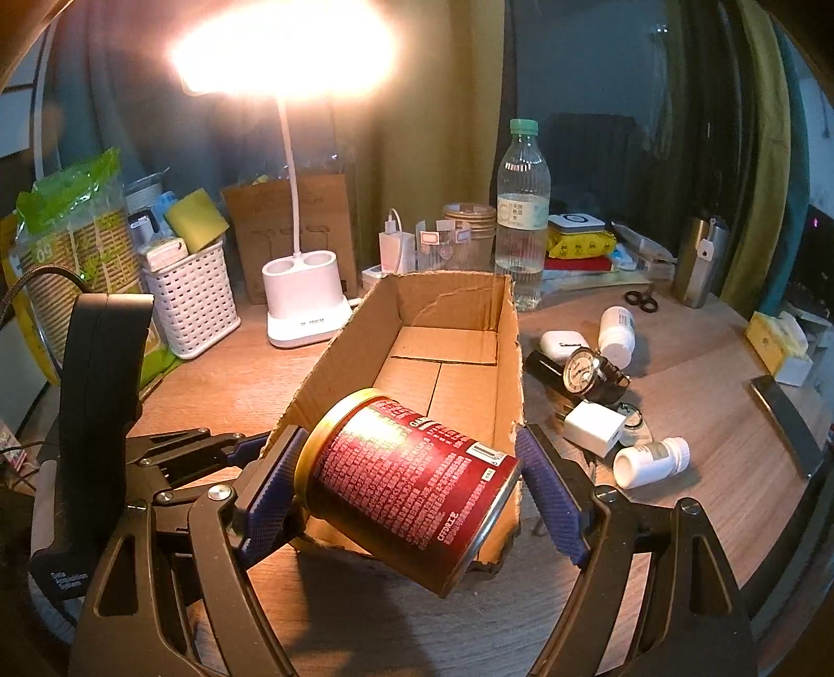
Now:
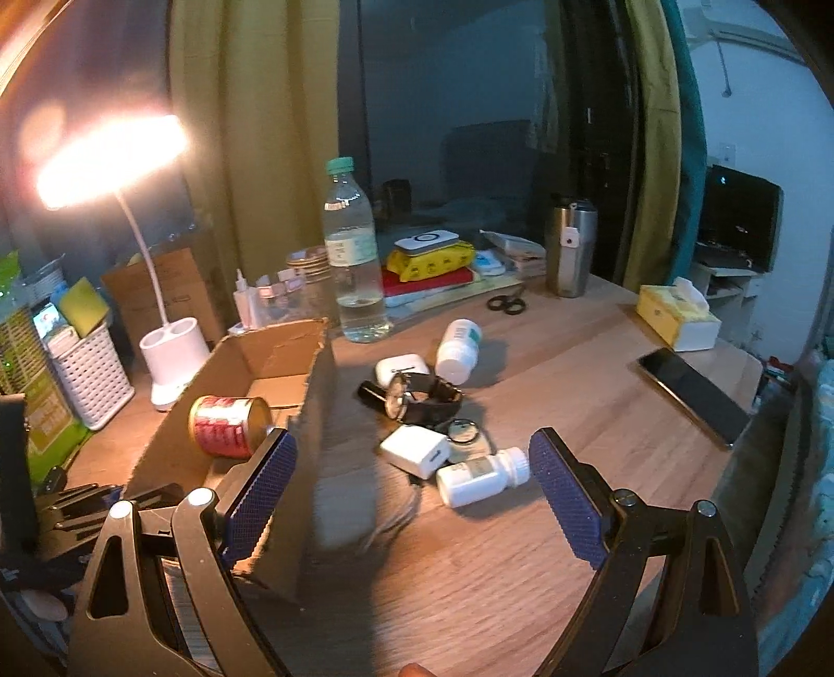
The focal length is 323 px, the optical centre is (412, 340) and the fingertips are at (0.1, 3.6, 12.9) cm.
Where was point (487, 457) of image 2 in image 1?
[660, 443]
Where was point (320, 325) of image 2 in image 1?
[503, 282]
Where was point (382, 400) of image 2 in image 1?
[556, 373]
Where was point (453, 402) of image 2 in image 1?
[620, 386]
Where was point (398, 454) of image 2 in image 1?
[585, 429]
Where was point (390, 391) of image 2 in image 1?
[568, 365]
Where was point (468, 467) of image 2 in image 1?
[650, 450]
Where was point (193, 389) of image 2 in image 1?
[351, 327]
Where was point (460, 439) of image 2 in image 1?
[628, 423]
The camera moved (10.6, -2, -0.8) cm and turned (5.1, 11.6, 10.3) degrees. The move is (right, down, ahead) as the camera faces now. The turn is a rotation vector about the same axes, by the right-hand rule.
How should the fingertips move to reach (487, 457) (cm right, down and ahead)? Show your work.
In image 1: (660, 443)
Lens distortion: too large to triangulate
Estimated depth ≈ 21.3 cm
Right of the camera ≈ 5.4 cm
Down from the camera ≈ 8.3 cm
From the fingertips = (right, down, depth) - fingertips = (5.4, 8.3, 21.3) - (0.1, 3.6, 12.9) = (5.3, 4.7, 8.4) cm
Would the fingertips close on that exact spot? no
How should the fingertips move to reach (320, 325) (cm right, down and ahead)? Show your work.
In image 1: (503, 282)
Lens distortion: small
Without the rotation = (503, 282) rotated by (-5.1, -11.6, -10.3) degrees = (426, 304)
Shift in x = 426 - 320 = 106 px
Pixels from centre = 426 - 412 = 14 px
Depth = (focal length · move right - pixels from centre · move ahead) / shift = (323 · 10.6 - 14 · (-0.8)) / 106 = (3423.8 - (-11.2)) / 106 = 3435 / 106 = 32.4 cm
Right of the camera ≈ -9.5 cm
Down from the camera ≈ -1.5 cm
From the fingertips = (right, down, depth) - fingertips = (-9.5, -1.5, 32.4) - (0.1, 3.6, 12.9) = (-9.6, -5.1, 19.5) cm
Would the fingertips close on that exact spot? no
